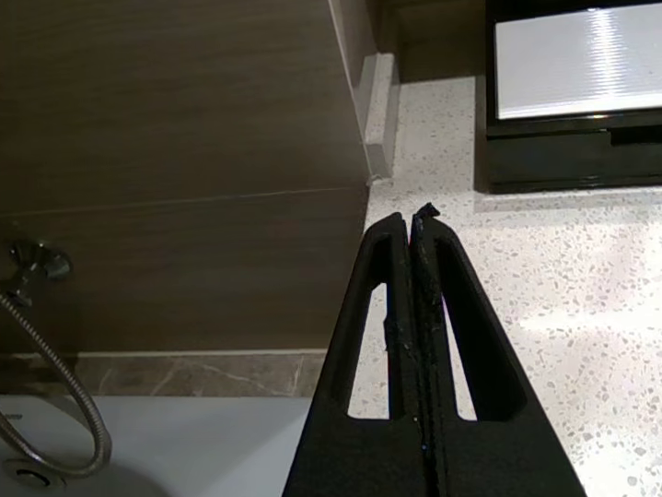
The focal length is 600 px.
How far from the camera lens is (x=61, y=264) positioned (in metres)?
0.676

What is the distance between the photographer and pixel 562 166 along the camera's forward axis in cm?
44.5

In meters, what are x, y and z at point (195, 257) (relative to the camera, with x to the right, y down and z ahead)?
(-0.143, 0.010, 0.639)

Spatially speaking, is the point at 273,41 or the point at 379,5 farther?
the point at 379,5

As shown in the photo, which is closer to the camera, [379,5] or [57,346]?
[379,5]

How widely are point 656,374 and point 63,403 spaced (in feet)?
2.203

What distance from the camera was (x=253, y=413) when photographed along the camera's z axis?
66.3 cm

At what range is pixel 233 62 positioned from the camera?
1.538ft

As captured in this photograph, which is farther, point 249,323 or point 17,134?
point 249,323

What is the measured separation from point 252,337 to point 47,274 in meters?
0.242

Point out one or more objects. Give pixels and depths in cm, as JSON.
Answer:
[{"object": "box", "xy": [644, 81], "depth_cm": 43.8}]

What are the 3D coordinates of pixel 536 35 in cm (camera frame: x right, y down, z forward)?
(18.2, -18.8, 51.9)

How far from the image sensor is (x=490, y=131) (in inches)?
17.13

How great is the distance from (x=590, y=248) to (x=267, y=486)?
39.3 centimetres

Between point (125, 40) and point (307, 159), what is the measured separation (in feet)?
0.560

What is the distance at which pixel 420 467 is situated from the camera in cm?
7.7

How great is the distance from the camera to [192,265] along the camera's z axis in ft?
2.130

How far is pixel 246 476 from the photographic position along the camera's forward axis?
24.11 inches
